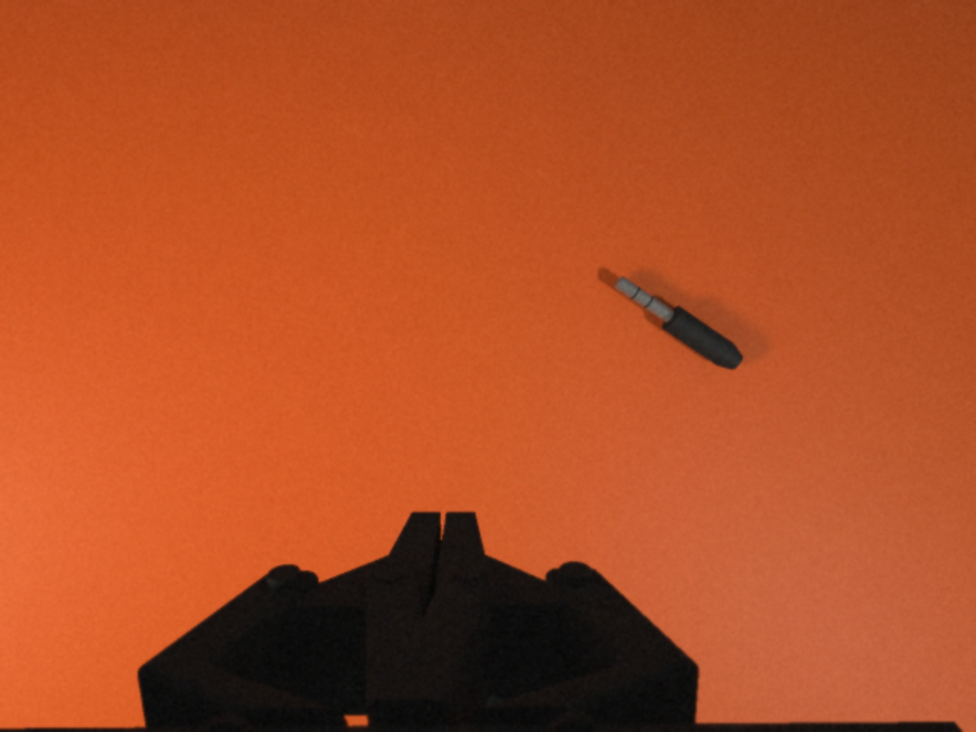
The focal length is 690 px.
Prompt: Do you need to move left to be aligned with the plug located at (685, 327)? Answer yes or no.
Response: no

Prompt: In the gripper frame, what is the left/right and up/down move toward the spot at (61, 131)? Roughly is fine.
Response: left: 16 cm, then up: 9 cm

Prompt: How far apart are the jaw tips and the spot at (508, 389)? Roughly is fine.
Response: 18 cm

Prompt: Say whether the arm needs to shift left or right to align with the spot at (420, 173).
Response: left

